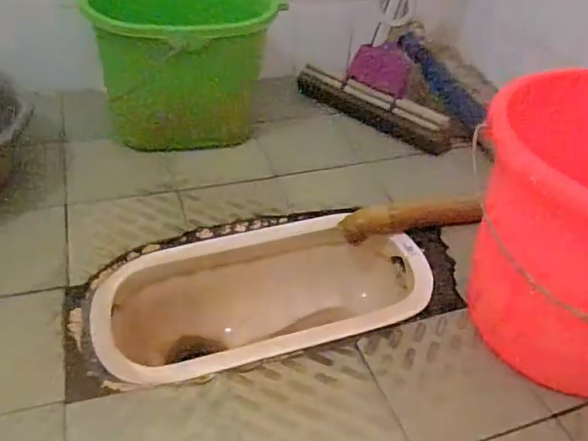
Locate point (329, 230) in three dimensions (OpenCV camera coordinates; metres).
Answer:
(0.066, 0.018, 0.959)

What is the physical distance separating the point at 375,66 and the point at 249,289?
628 mm

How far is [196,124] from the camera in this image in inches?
43.28

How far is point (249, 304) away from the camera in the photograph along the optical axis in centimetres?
99.2

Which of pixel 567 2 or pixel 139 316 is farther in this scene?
pixel 567 2

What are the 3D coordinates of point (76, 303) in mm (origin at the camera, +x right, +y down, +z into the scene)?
(-333, 126, 794)

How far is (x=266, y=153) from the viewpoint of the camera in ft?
3.684

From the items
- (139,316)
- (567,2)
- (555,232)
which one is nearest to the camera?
(555,232)

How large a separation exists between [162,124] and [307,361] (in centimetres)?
60.7

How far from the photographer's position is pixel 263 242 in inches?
37.81

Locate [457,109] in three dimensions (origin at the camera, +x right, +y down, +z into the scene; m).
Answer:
(0.373, -0.254, 1.184)

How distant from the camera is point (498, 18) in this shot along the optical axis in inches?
47.88

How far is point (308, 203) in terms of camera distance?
3.316 feet

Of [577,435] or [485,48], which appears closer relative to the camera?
[577,435]

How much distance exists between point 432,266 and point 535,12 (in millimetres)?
670

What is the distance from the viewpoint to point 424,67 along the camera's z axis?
1.226 meters

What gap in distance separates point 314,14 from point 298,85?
0.794 feet

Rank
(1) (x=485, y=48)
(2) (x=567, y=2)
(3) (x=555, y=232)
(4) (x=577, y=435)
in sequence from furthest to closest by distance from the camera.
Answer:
1. (1) (x=485, y=48)
2. (2) (x=567, y=2)
3. (4) (x=577, y=435)
4. (3) (x=555, y=232)

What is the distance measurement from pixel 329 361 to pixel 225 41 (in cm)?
67.7

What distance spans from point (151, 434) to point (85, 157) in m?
0.623

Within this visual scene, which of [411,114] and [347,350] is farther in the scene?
[411,114]

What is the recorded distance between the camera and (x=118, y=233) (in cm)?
88.1

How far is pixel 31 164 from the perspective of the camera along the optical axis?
99.8 centimetres
